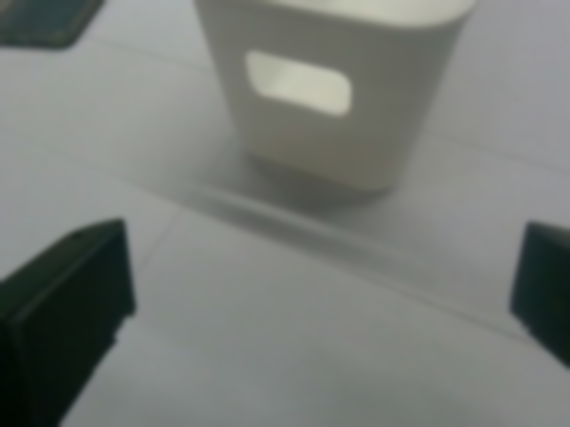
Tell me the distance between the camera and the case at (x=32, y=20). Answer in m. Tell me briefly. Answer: Roughly 0.277 m from the viewpoint.
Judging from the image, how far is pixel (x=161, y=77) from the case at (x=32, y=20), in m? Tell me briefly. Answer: My estimate is 0.118 m.
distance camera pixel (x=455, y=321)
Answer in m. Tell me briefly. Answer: 0.157 m.
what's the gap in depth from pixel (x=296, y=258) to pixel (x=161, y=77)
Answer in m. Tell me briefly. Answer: I'd say 0.072 m.
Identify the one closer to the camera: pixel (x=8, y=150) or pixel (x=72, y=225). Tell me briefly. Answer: The nearer one is pixel (x=72, y=225).
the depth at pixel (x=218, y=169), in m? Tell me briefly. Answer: 0.206 m from the camera.
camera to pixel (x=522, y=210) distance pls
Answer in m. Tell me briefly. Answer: Roughly 0.182 m.
